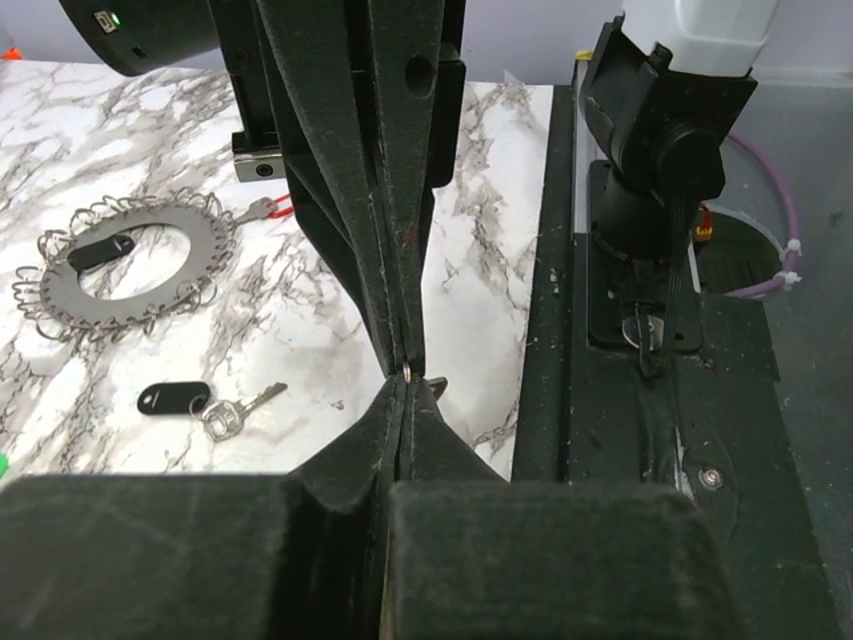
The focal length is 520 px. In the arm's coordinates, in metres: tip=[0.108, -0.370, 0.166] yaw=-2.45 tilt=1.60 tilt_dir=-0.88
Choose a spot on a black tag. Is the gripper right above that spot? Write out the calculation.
Black tag: at (164, 399)
Spot straight below the gripper: (433, 559)
Gap right in the image ≈ -0.167 m
Gap up in the image ≈ 0.096 m
Image right, in the arm's axes = (cos(yaw), sin(yaw)) = (cos(-2.45), sin(-2.45)) = (-0.770, -0.638)
Image up, in the arm's axes = (-sin(yaw), cos(yaw)) = (0.638, -0.770)
Move = gap right × image right + gap up × image up = -0.167 × (-0.770, -0.638) + 0.096 × (0.638, -0.770) = (0.190, 0.033) m
Target = tip + move = (0.108, -0.370) + (0.190, 0.033) = (0.298, -0.337) m
Length of the move = √(0.190² + 0.033²) = 0.193 m
Lined up (within 0.02 m)? 0.193 ≥ 0.02, so no
